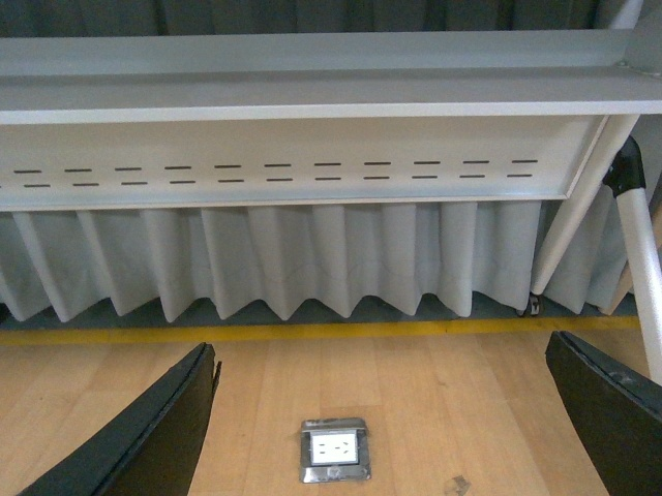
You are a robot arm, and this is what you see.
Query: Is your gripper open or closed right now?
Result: Your gripper is open.
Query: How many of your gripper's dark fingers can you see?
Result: You can see two dark gripper fingers.
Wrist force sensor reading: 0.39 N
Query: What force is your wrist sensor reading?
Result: It reads 0.39 N.
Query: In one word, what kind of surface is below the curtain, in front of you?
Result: Floor
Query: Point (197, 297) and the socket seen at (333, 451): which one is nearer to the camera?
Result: the socket seen at (333, 451)
